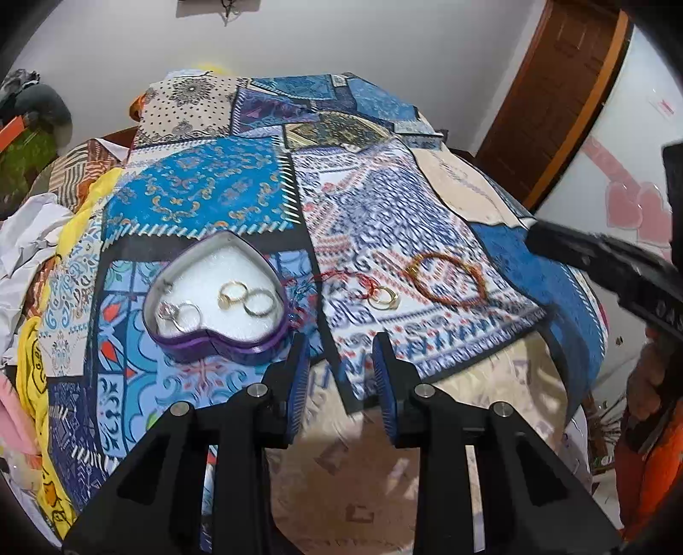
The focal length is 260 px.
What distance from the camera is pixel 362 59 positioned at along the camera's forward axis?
3.732 ft

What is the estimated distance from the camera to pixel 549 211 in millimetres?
971

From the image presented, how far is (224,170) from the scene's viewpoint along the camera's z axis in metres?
0.275

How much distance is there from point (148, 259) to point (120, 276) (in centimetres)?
3.1

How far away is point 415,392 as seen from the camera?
0.253 ft

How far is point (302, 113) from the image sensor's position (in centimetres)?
58.0

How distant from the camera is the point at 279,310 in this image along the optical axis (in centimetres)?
16.1

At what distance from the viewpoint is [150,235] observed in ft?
0.637

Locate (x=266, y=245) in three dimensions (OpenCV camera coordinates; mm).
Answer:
(-70, -27, 232)

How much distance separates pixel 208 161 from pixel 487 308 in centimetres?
34.7

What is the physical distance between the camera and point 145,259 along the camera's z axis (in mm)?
183

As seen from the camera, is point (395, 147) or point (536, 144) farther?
point (536, 144)

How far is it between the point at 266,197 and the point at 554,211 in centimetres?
132.8

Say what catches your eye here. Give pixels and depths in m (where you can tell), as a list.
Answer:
- thin red thread (369,282)
- jewelry box (218,299): 0.162 m
- patchwork bedspread (205,192): 0.250 m
- orange-red cord bracelet (446,278)
- paler thin ring (259,302)
- clear stone (177,316)

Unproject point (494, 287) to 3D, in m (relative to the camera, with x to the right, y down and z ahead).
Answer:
(0.130, 0.011, 0.197)

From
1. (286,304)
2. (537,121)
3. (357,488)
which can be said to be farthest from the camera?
(537,121)

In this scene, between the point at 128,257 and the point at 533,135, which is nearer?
the point at 128,257

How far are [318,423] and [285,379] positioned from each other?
52 millimetres
